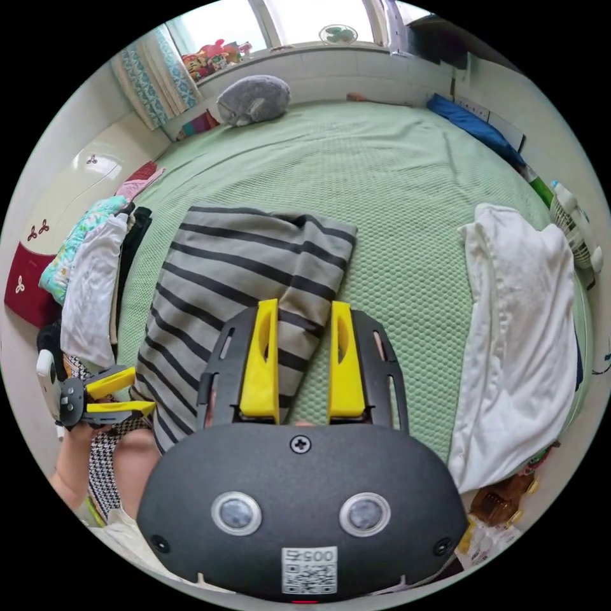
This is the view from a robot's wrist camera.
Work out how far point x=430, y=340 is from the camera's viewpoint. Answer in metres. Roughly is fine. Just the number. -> 0.15
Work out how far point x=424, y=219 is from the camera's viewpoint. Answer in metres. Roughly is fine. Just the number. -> 0.19
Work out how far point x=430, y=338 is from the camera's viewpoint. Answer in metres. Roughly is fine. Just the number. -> 0.15
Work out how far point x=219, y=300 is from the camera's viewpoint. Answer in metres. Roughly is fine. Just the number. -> 0.17
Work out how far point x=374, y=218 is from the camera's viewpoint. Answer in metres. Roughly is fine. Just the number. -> 0.20
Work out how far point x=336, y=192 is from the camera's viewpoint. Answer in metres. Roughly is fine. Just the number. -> 0.24
